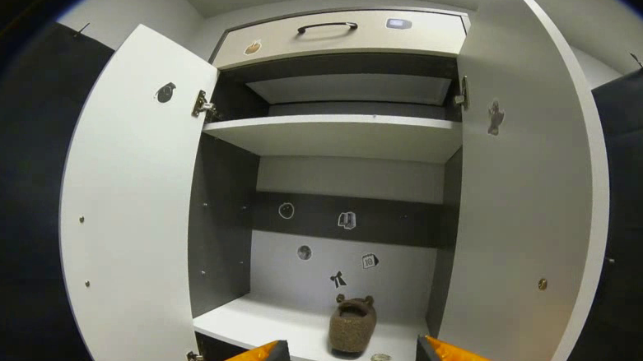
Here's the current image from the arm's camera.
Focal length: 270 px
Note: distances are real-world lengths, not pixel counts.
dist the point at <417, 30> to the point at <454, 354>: 545 mm
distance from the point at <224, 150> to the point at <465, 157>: 497 mm
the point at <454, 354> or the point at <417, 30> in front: the point at <454, 354>
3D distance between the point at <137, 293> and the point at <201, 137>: 353 mm
